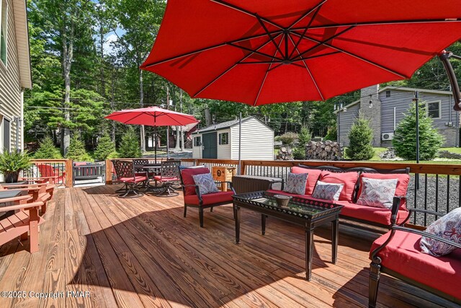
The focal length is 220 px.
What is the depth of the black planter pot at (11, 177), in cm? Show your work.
Edge pixels: (3, 175), (19, 175)
True span ~ 27.3 cm
Apparent span = 19 - 3 = 16 px
Depth = focal length * true span / apparent span = 220 * 27.3 / 16 = 375.4 cm
